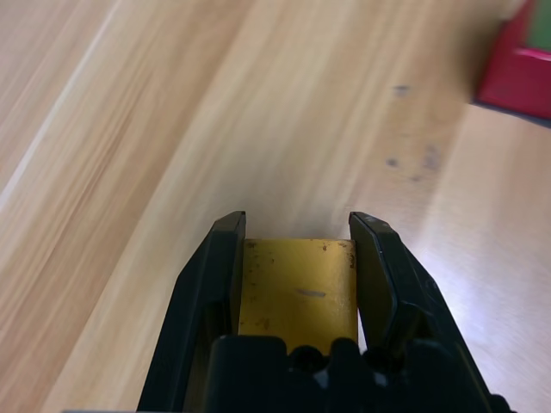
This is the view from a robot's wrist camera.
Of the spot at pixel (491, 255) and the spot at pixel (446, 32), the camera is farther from the spot at pixel (446, 32).
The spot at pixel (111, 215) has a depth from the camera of 18.8 centimeters.
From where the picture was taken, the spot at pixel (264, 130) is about 18.6 centimeters away.
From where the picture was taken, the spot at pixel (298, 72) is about 19.1 centimeters away.
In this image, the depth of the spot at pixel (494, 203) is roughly 16.1 centimeters.
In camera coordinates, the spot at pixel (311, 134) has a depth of 18.2 centimeters.
